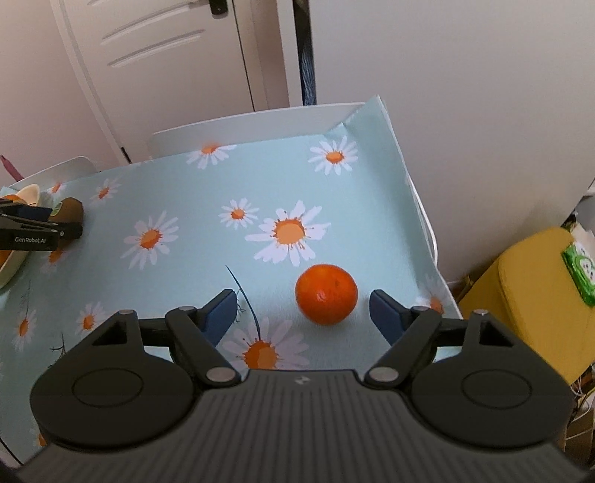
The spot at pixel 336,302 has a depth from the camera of 16 cm.
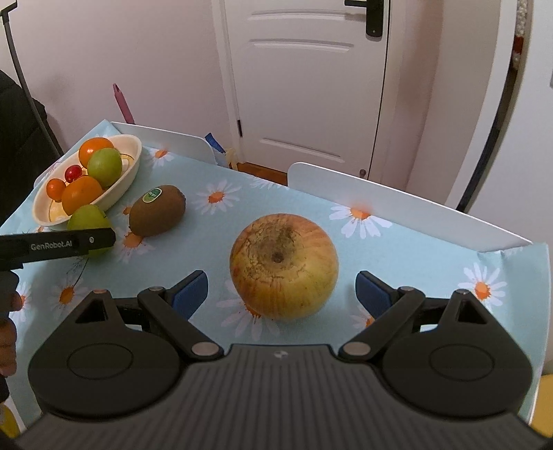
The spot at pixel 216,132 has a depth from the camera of 137 cm.
